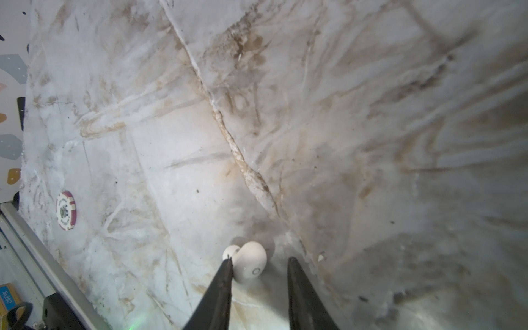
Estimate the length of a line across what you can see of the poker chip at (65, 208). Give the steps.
Actual size ≈ 3.9 cm
Edges: (62, 192), (70, 229)
Apparent size = sqrt((70 - 62)^2 + (229 - 192)^2) = 38 px
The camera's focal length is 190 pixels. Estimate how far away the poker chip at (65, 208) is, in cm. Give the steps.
Depth = focal length * actual size / apparent size = 190 * 3.9 / 38 = 19.5 cm
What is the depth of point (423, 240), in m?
0.07
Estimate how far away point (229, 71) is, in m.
0.11
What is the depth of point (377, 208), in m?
0.08
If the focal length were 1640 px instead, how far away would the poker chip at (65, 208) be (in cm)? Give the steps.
Depth = focal length * actual size / apparent size = 1640 * 3.9 / 38 = 168.3 cm
